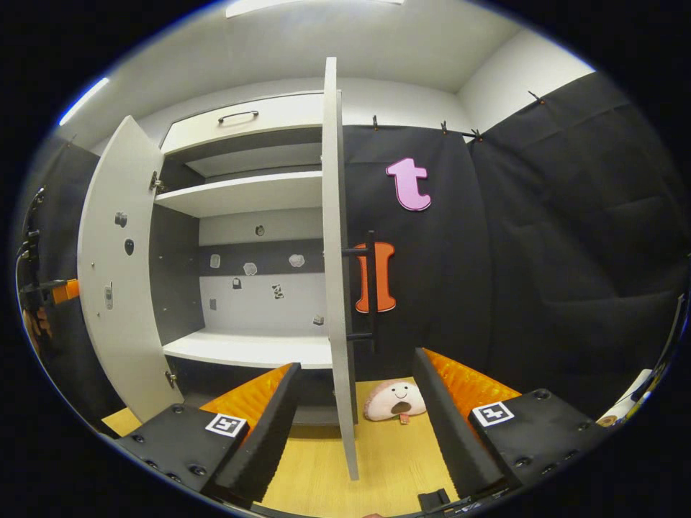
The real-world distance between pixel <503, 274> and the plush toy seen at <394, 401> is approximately 0.72 m.
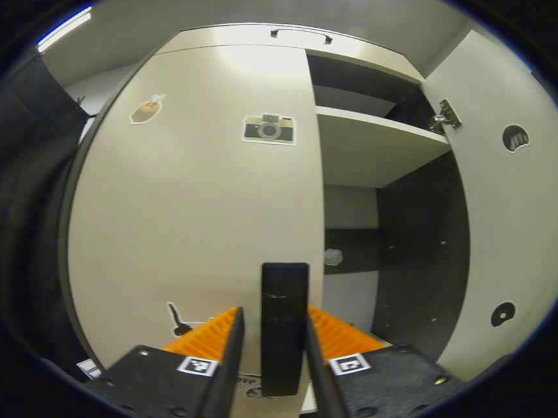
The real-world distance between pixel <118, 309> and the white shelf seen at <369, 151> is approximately 0.39 m.
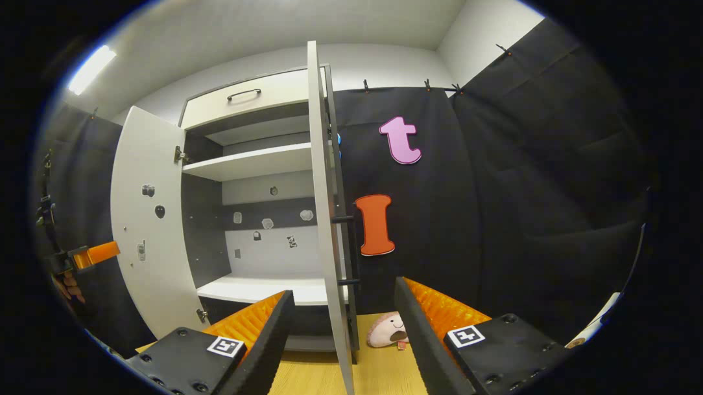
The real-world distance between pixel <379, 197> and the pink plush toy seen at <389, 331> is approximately 0.63 m.
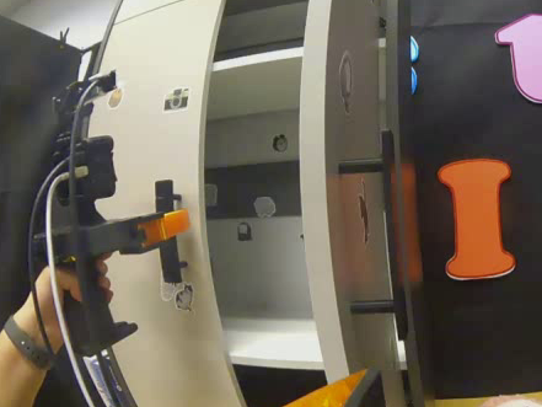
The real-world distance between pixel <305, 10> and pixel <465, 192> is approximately 0.55 m.
